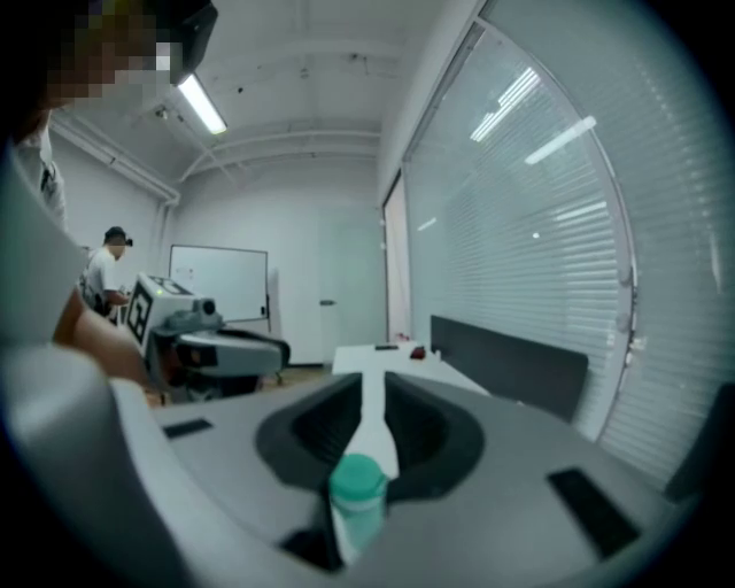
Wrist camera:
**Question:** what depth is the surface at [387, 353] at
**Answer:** 1.10 m

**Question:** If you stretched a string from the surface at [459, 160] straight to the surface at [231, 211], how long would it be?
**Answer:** 3.31 m

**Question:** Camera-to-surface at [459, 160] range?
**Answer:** 0.69 m

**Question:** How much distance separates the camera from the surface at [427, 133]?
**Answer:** 0.93 m

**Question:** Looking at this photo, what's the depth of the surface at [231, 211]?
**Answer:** 2.29 m

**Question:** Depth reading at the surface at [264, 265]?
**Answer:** 2.20 m

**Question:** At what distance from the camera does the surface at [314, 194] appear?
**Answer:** 2.50 m

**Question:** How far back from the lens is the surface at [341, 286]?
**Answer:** 2.35 m

